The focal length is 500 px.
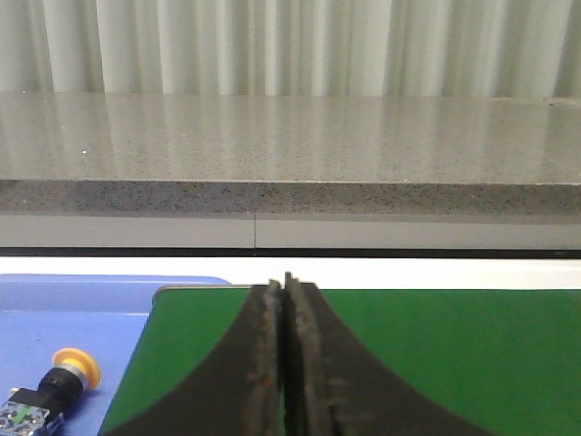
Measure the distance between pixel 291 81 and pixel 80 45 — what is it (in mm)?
453

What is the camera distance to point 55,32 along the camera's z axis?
102.5cm

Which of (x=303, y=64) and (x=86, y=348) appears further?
(x=303, y=64)

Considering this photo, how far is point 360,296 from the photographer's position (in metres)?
0.39

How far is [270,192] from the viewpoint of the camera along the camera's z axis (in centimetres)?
56.5

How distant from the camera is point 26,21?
1.03 m

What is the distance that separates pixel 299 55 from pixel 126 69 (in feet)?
1.22

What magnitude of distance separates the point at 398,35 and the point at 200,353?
869 mm

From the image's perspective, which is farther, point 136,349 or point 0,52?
point 0,52

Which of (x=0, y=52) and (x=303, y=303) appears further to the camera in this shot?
(x=0, y=52)

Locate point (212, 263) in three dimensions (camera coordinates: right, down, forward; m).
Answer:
(-0.090, 0.053, 0.582)

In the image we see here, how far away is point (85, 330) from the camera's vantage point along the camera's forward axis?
455mm

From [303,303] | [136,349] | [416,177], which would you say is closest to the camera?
[303,303]

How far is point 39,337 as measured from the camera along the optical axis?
0.44 m

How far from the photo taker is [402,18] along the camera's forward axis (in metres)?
1.00

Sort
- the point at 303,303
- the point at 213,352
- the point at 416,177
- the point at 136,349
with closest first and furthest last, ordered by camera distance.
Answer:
the point at 213,352 → the point at 303,303 → the point at 136,349 → the point at 416,177

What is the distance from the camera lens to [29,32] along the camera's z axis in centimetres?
104.3

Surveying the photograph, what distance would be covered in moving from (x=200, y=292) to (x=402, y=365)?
6.24 inches

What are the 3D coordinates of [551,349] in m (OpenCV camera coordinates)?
(0.169, 0.085, 0.334)

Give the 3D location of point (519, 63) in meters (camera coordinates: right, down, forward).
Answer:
(0.466, -0.315, 1.028)

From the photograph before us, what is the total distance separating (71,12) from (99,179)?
2.090 feet

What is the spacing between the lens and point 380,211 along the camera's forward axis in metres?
0.58

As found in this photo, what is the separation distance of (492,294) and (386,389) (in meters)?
0.35
